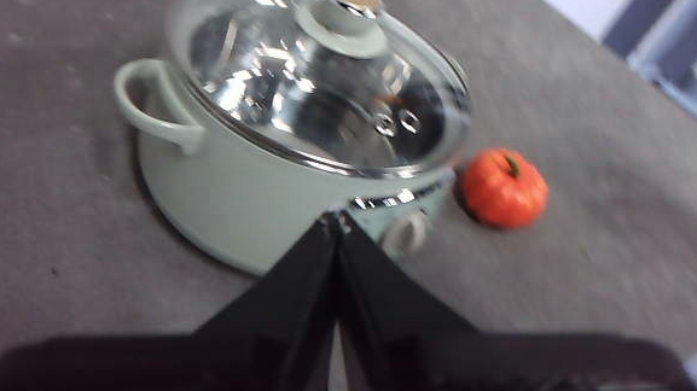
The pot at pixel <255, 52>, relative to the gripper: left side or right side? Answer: left
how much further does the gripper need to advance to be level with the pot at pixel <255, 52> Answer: about 36.1cm
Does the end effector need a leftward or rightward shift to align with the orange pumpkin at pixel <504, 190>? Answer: right
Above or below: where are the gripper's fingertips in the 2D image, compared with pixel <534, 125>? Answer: below
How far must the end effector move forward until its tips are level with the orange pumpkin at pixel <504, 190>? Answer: about 34.7cm
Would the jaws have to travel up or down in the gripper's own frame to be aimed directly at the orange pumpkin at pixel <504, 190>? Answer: down
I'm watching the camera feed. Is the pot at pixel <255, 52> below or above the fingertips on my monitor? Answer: above
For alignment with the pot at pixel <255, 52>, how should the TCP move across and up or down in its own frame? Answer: left: 7.0cm; down: 4.3cm
